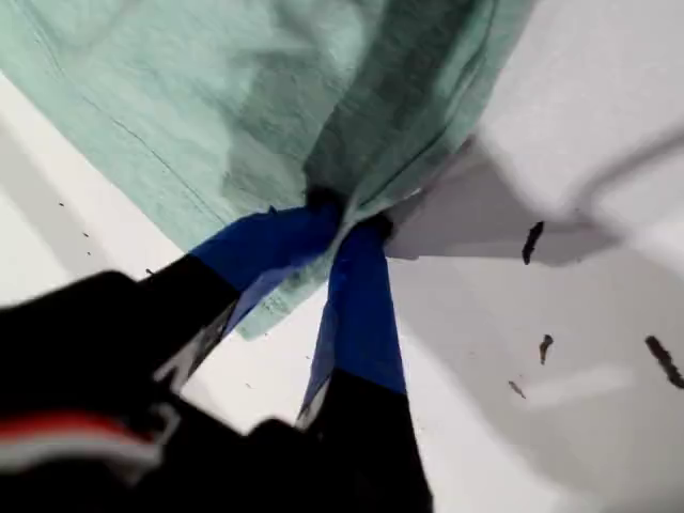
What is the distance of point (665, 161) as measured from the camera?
3.45 inches

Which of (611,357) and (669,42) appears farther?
(611,357)

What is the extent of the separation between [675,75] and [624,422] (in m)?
0.081

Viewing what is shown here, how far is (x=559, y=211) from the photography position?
10.2cm

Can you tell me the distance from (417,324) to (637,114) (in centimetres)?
7.2

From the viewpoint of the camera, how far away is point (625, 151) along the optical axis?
3.52 inches

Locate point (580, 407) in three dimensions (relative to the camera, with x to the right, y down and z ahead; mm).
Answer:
(58, 36, 127)

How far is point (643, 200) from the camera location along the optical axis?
0.093m

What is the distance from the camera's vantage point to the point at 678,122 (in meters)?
0.084

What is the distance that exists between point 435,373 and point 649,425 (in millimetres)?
51

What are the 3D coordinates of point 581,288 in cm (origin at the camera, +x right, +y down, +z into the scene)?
(5.0, 0.6, 10.9)

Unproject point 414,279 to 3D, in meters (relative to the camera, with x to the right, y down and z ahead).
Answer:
(0.019, 0.006, 0.130)

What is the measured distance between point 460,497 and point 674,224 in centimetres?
11.8

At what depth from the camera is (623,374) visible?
116 mm

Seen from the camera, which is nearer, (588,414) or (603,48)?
(603,48)

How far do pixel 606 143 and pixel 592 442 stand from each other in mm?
80

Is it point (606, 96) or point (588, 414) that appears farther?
point (588, 414)

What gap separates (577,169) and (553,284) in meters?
0.028

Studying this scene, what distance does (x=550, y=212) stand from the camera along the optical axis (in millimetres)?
103

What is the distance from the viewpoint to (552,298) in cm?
11.4

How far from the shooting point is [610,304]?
0.108 metres
